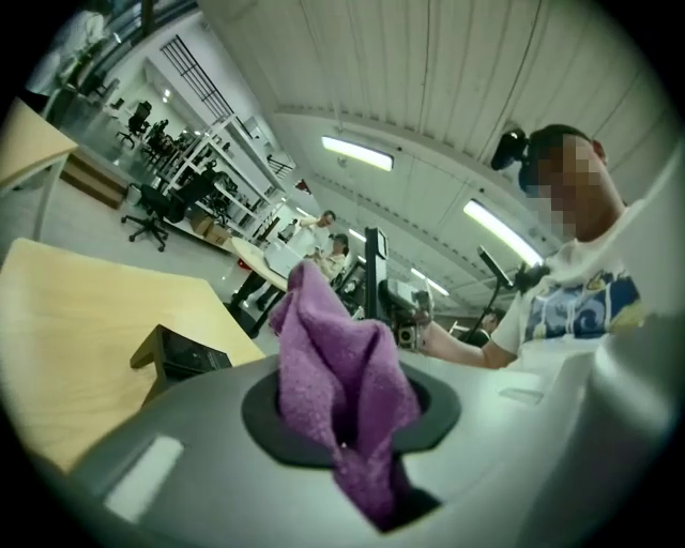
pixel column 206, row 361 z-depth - 0.18 m
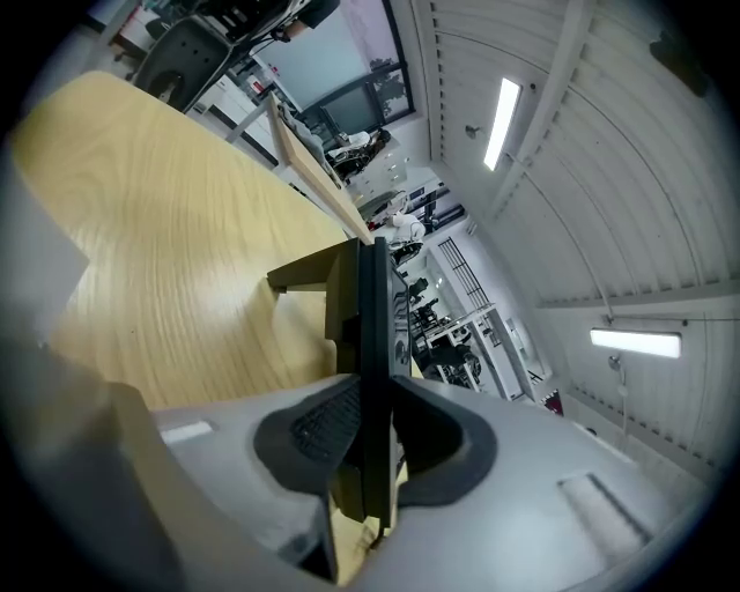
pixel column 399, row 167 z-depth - 2.23 m
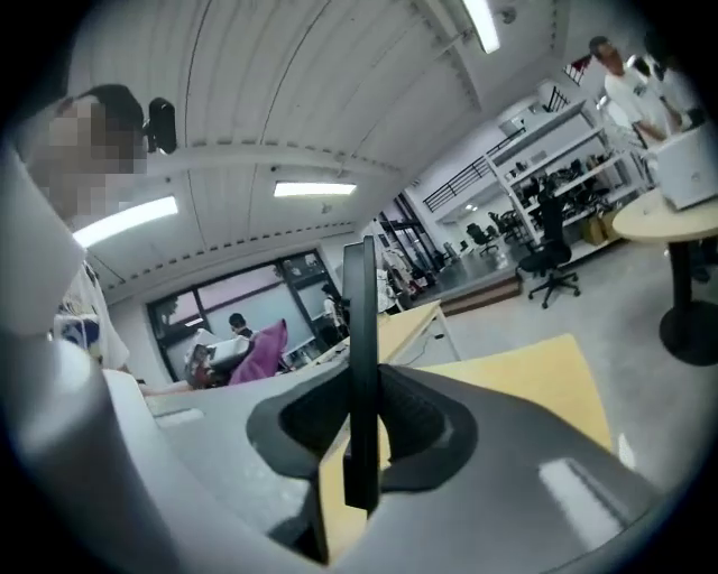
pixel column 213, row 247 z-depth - 1.80 m
